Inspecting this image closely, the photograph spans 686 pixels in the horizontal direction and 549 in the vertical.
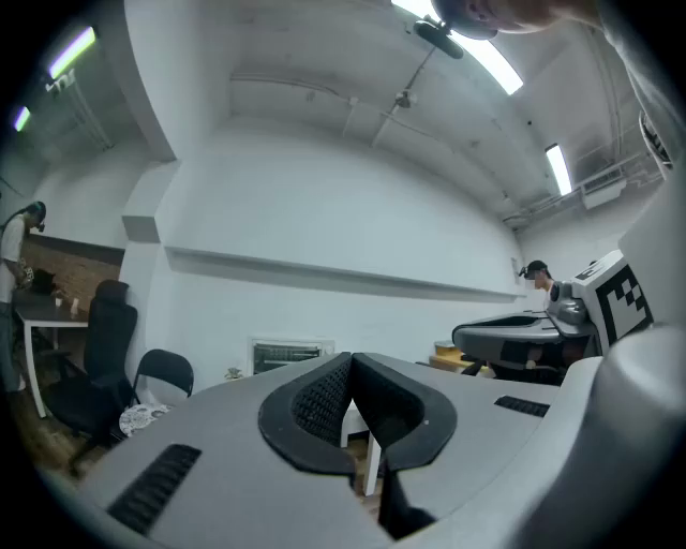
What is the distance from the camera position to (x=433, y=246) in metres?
1.59

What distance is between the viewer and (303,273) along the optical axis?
126.3cm

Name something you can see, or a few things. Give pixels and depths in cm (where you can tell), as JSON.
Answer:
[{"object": "toaster oven", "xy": [284, 355], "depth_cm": 70.5}, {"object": "person", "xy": [538, 278]}]

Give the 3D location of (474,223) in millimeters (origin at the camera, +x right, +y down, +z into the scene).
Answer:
(1971, -758, 2057)

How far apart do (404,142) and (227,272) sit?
2303 mm

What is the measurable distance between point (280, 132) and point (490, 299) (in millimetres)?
3637

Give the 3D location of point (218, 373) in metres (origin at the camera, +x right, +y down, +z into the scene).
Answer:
(-0.924, 0.731, 0.874)

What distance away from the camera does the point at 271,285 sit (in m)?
1.16

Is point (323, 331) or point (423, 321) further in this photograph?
point (423, 321)

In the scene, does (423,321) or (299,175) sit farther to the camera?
(423,321)

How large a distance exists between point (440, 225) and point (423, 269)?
67.7cm

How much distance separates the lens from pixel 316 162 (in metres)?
1.35

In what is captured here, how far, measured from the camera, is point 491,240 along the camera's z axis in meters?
2.17

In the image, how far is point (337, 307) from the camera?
1286 millimetres

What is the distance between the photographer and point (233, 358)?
941 millimetres

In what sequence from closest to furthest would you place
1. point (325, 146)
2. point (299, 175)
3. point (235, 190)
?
point (235, 190), point (299, 175), point (325, 146)

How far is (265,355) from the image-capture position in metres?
0.68

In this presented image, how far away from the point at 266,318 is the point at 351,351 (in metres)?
0.70
